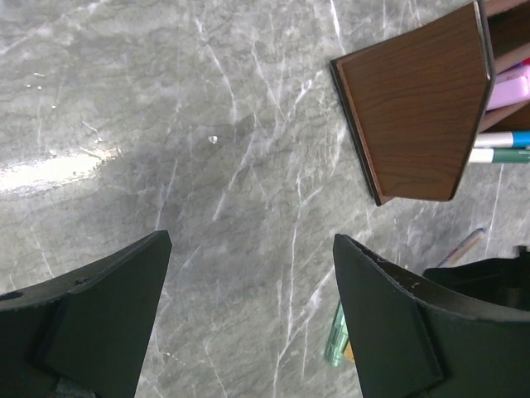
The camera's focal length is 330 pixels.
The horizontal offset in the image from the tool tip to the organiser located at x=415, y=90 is 11.4 cm right.
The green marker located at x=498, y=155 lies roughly 25.9 cm from the fingertips.
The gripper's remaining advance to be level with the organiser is 13.1 cm.
